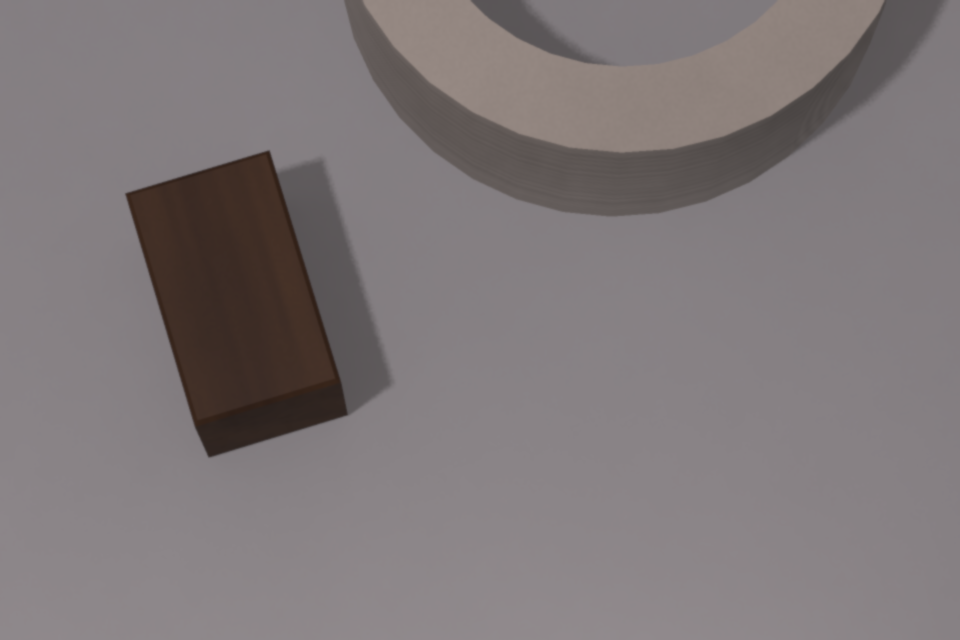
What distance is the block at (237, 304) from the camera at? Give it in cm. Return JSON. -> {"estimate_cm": 61.4}
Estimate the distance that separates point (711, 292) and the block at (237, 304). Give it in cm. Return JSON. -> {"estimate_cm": 9.6}
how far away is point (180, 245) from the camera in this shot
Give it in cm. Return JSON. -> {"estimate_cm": 61.6}
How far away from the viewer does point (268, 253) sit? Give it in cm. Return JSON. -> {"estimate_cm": 61.6}
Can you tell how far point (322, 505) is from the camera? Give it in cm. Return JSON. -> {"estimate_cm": 64.1}
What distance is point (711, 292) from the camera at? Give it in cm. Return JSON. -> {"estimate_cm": 65.0}
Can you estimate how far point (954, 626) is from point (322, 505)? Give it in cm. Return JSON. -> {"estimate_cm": 12.3}
